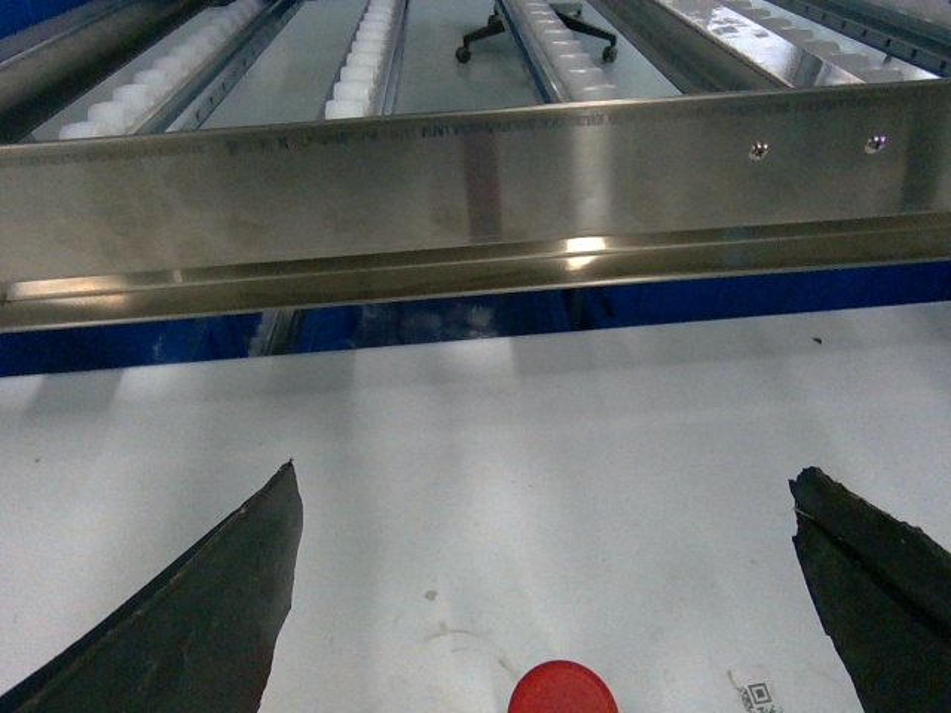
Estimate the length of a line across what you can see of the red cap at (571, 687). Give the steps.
Physical span ≈ 3.1 cm
Edges: (516, 687), (607, 687)
Span in the image = 607 - 516 = 91 px
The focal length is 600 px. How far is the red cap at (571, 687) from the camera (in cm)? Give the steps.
Distance from the camera = focal length · physical span / span in the image = 600 · 3.1 / 91 = 20.4 cm
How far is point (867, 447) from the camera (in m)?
0.344
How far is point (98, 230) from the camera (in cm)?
27.4
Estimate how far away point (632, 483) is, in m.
0.333
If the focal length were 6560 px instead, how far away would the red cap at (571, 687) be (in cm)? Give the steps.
Distance from the camera = focal length · physical span / span in the image = 6560 · 3.1 / 91 = 223.5 cm
